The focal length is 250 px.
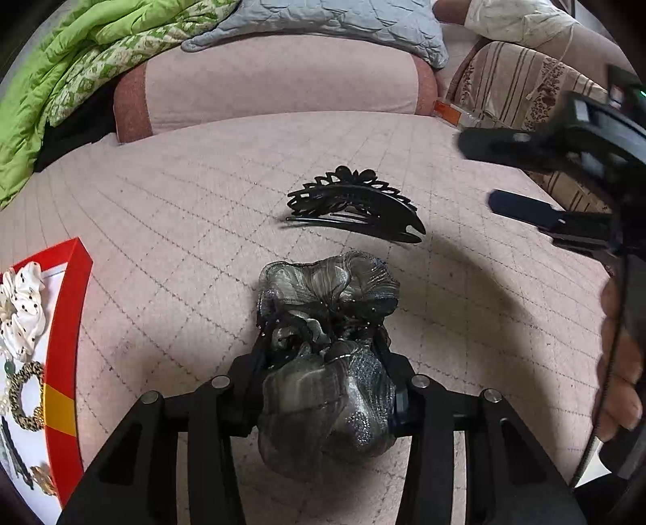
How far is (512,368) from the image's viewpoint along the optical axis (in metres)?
0.128

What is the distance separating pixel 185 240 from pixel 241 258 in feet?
0.176

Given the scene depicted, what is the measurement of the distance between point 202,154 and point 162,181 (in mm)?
73

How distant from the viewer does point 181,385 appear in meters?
0.109

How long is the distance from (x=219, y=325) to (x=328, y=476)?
0.337 feet

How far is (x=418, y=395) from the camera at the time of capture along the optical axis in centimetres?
6.9

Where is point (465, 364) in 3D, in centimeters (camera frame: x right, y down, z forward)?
(9.3, 6.1, 13.2)

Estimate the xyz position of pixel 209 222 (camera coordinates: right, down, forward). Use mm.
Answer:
(-94, -40, 191)

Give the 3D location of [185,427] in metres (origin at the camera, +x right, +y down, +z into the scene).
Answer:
(-0.046, 0.053, 0.062)

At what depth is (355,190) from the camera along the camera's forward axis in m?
0.180

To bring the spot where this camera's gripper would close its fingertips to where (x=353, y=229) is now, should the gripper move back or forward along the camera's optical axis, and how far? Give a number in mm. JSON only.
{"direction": "forward", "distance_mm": 71}

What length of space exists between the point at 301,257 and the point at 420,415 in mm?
133

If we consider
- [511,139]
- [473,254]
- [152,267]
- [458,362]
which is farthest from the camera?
[473,254]

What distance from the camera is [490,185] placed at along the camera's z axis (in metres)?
0.300

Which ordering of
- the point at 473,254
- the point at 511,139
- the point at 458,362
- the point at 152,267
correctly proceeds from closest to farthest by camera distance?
the point at 511,139
the point at 458,362
the point at 152,267
the point at 473,254

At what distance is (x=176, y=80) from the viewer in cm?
31.1

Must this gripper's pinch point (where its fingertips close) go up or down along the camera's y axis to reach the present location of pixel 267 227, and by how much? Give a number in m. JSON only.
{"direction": "up", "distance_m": 0.068}

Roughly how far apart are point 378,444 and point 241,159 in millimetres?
296

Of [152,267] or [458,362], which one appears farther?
[152,267]

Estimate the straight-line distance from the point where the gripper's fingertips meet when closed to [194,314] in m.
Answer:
0.079

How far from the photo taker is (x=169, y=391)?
0.346ft

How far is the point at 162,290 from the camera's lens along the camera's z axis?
0.145 metres

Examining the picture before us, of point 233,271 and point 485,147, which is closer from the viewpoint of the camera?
point 485,147

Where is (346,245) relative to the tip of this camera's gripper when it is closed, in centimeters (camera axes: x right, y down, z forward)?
(1.9, -5.4, 5.9)

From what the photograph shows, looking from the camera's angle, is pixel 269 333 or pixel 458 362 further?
pixel 458 362

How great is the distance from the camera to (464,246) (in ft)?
0.672
